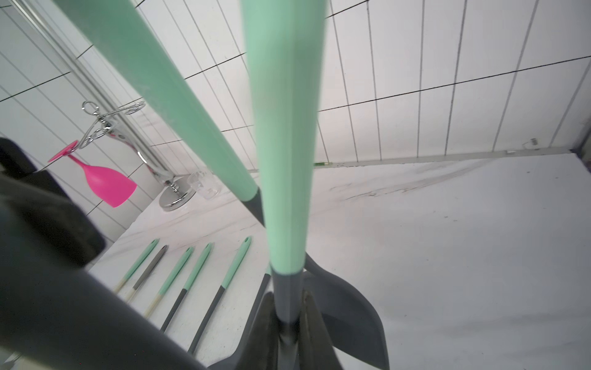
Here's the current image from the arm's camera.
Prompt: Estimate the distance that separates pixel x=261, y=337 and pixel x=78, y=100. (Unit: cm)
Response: 98

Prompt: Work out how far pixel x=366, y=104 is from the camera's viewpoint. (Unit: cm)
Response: 44

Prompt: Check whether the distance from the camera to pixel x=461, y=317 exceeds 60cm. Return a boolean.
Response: False

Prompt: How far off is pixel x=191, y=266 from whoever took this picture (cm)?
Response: 49

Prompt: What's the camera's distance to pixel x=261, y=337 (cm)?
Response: 7

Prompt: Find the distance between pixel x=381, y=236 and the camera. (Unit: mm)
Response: 368

